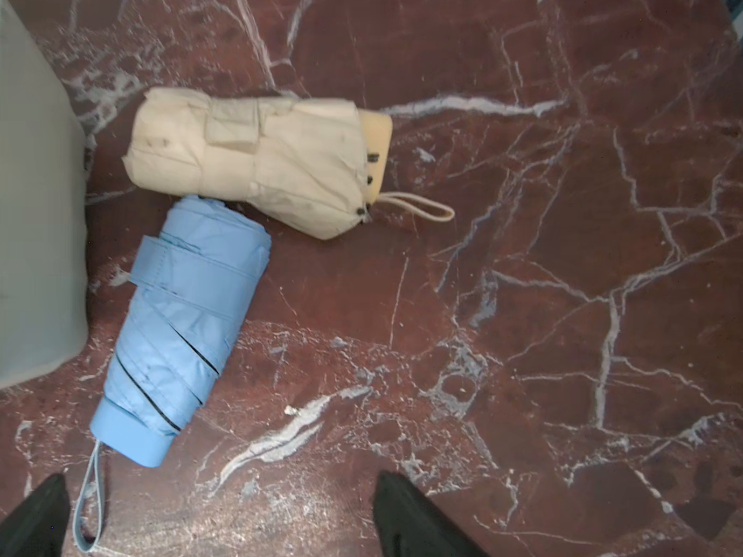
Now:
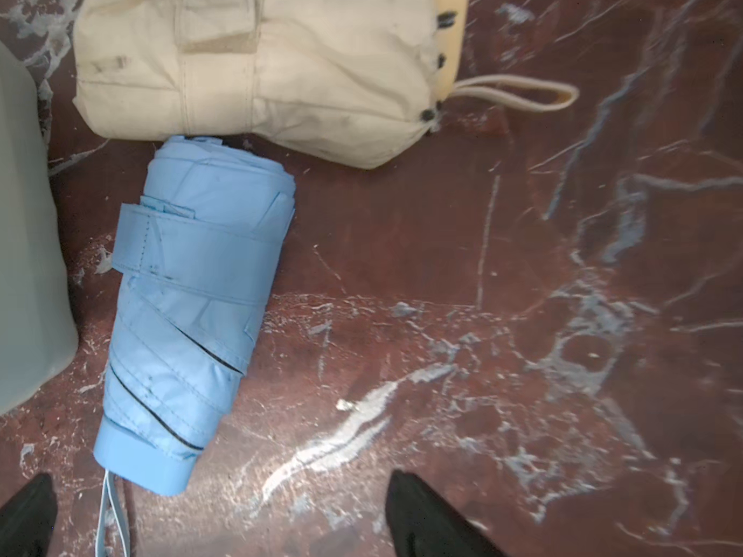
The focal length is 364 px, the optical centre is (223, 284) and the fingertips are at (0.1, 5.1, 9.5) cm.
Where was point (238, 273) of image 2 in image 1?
[226, 296]
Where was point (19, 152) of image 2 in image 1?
[72, 186]
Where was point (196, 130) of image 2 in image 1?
[208, 193]
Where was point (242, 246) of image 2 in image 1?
[231, 278]
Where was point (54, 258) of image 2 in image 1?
[80, 268]
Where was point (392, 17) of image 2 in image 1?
[341, 150]
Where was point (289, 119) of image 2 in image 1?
[272, 198]
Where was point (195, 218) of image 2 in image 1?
[200, 254]
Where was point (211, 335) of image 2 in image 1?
[200, 339]
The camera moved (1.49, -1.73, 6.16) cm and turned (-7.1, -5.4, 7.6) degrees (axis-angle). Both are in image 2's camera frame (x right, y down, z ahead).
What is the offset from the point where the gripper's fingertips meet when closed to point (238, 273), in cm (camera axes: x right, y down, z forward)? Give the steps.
Same point in image 1: (226, 296)
Lens distortion: small
Corrected for the turn = (226, 296) rotated by (7.1, 5.4, -7.6) degrees = (259, 248)
Shift in y = 248 − 273 = -25 px
Pixels from centre = 248 − 284 = -36 px
Depth = (focal length × move down − pixels from centre × move ahead) ÷ shift = (364 × (-1.73) − (-36) × 6.16) ÷ (-25) = (-629.72 − (-221.76)) ÷ (-25) = -407.96 ÷ (-25) = 16.3 cm
Right of the camera = (x − centre x) × depth ÷ focal length = (238 − 223) × 16.3 ÷ 364 = 0.7 cm
Down from the camera = (y − centre y) × depth ÷ focal length = (273 − 284) × 16.3 ÷ 364 = -0.5 cm
From the fingertips = (right, down, depth) − fingertips = (0.7, -0.5, 16.3) − (0.1, 5.1, 9.5) = (0.6, -5.6, 6.8) cm
Between the fingers? no
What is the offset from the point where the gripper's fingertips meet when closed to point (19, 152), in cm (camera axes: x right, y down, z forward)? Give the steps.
Same point in image 1: (72, 186)
Lens distortion: small
Corrected for the turn = (72, 186) rotated by (7.1, 5.4, -7.6) degrees = (91, 159)
Shift in x = 91 − 19 = 72 px
Pixels from centre = 91 − 223 = -132 px
Depth = (focal length × move right − pixels from centre × move ahead) ÷ shift = (364 × 1.49 − (-132) × 6.16) ÷ 72 = (542.36 − (-813.12)) ÷ 72 = 1355.48 ÷ 72 = 18.8 cm
Right of the camera ≈ -10.5 cm
Down from the camera ≈ -6.4 cm
From the fingertips = (right, down, depth) − fingertips = (-10.5, -6.4, 18.8) − (0.1, 5.1, 9.5) = (-10.6, -11.5, 9.3) cm
Between the fingers? no
